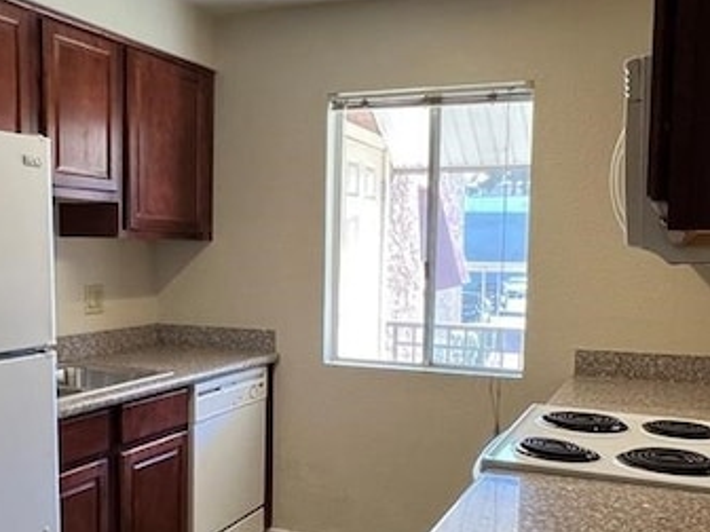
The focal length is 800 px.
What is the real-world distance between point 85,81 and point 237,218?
3.27 feet

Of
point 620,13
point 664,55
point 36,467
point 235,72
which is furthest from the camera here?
point 235,72

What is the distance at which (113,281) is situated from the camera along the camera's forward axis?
3.47 m

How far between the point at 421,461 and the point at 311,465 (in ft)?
1.70

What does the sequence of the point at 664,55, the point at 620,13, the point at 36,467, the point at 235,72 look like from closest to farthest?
the point at 664,55, the point at 36,467, the point at 620,13, the point at 235,72

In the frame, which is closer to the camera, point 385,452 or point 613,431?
point 613,431

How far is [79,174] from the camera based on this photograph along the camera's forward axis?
2825 mm

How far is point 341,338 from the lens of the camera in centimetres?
363

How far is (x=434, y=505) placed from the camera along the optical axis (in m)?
3.35

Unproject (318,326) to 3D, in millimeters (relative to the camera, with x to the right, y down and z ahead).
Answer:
(-169, 273, 3539)

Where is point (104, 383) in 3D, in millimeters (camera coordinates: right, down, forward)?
(-946, 443, 2927)

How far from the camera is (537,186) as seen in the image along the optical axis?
322cm

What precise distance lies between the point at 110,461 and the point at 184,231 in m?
1.26

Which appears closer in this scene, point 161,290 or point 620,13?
point 620,13

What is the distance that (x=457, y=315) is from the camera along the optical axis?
3444 millimetres

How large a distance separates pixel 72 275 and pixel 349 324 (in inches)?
48.5

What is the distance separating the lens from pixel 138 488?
2.69 meters

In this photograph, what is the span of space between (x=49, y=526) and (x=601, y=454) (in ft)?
4.50

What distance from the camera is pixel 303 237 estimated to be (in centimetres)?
355

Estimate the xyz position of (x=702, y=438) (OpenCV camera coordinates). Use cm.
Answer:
(88, 44, 205)

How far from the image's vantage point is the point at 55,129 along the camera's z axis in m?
2.71

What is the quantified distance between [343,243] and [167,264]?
86cm
